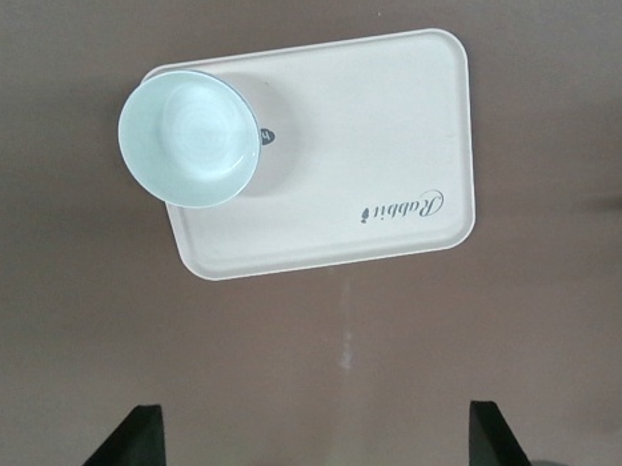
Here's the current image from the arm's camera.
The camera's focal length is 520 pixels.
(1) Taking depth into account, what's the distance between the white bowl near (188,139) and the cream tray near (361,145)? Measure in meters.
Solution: ~0.16 m
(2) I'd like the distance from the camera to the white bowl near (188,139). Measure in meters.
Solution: ~0.49 m
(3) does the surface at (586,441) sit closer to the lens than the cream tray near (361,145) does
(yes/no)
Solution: no
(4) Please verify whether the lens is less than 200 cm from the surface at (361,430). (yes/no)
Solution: yes
